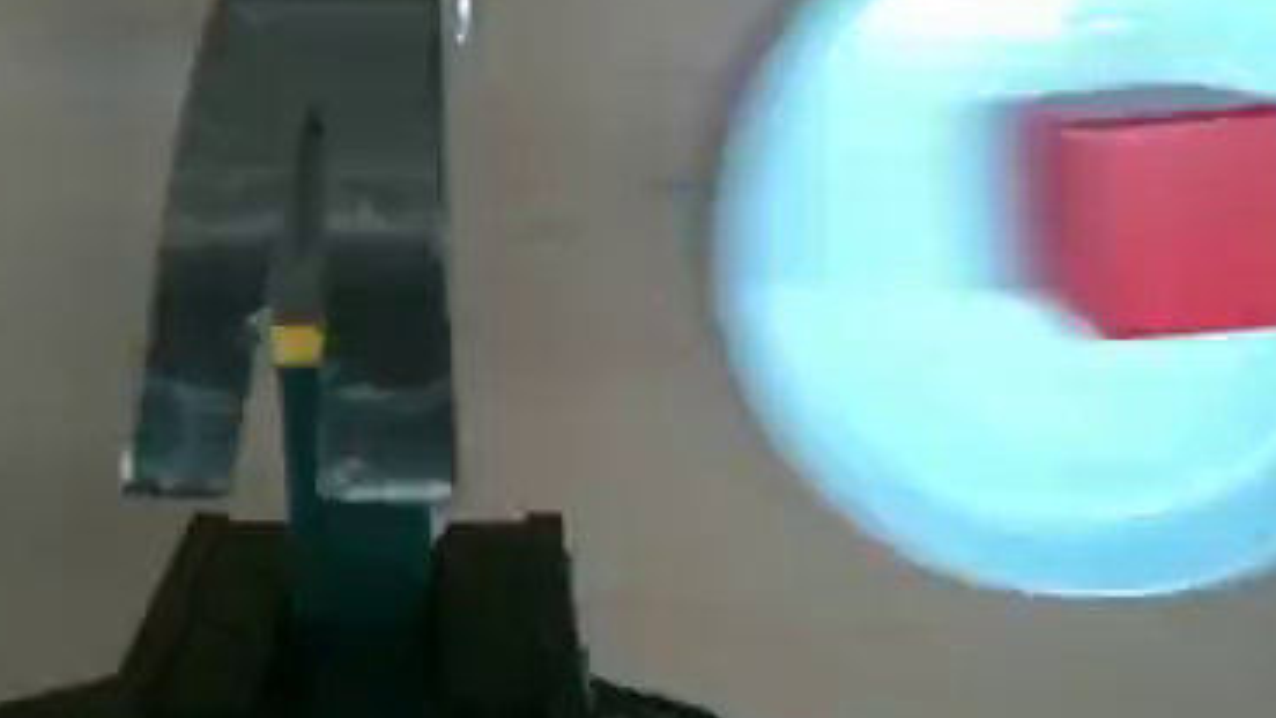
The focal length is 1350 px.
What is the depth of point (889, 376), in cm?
34.0
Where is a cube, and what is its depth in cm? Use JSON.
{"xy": [1166, 213], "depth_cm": 28.7}
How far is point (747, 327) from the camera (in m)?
0.334
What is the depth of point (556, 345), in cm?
35.1
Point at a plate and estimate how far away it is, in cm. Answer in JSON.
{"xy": [903, 424], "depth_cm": 34.2}
